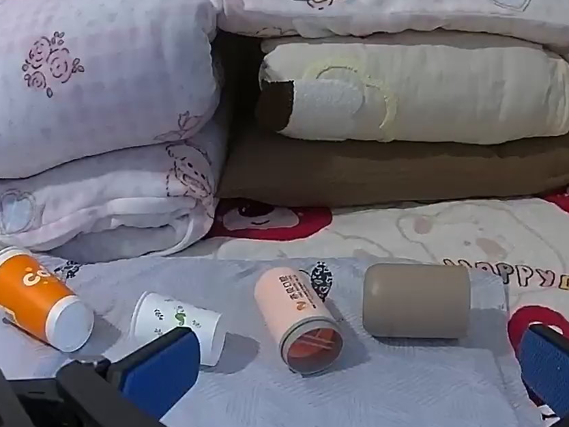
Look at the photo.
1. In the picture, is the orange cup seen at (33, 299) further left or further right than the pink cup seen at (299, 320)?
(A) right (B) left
B
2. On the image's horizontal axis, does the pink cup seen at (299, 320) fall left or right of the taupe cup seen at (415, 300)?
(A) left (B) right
A
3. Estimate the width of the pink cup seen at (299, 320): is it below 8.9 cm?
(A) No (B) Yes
B
